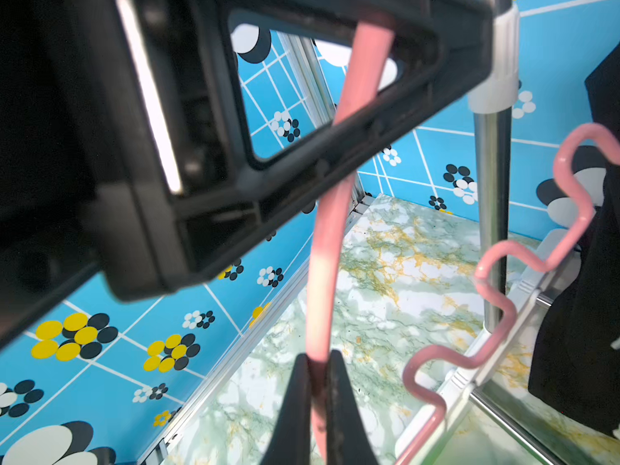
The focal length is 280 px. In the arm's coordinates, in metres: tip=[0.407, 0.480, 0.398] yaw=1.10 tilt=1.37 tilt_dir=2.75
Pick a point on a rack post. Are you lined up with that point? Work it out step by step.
Rack post: pixel (488, 169)
Spot straight below the gripper: (307, 369)
Gap right in the picture ≈ 0.122 m
Gap up in the picture ≈ 0.142 m
Picture right, in the arm's axes = (cos(yaw), sin(yaw)) = (cos(1.10), sin(1.10)) = (0.454, 0.891)
Picture up, in the arm's axes = (-sin(yaw), cos(yaw)) = (-0.891, 0.454)
Move = gap right × picture right + gap up × picture up = 0.122 × (0.454, 0.891) + 0.142 × (-0.891, 0.454) = (-0.071, 0.173) m
New position = tip + move = (0.407, 0.480) + (-0.071, 0.173) = (0.336, 0.653) m
Length of the move = √((-0.071)² + 0.173²) = 0.187 m
Lined up (within 0.02 m)? 0.187 ≥ 0.02, so no
